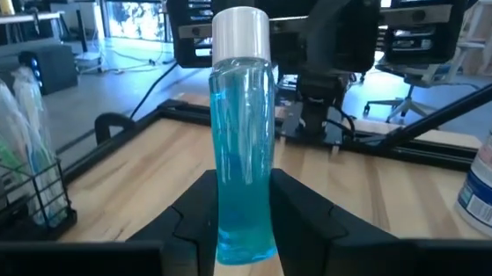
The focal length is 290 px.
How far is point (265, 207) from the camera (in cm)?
9.7
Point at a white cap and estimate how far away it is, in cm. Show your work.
Location: (240, 23)
Opposite edges: (212, 36), (268, 34)
Span in the image = √((268 − 212)² + (36 − 34)²) = 56 px
Actual span ≈ 2.1 cm
Depth = focal length × actual span ÷ span in the image = 290 × 2.1 ÷ 56 = 10.9 cm
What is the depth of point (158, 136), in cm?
63.1
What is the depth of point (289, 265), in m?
0.08
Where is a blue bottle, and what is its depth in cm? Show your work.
Location: (240, 80)
Opposite edges: (241, 7), (243, 263)
Span in the image = √((243 − 241)² + (263 − 7)²) = 256 px
Actual span ≈ 9.1 cm
Depth = focal length × actual span ÷ span in the image = 290 × 9.1 ÷ 256 = 10.3 cm
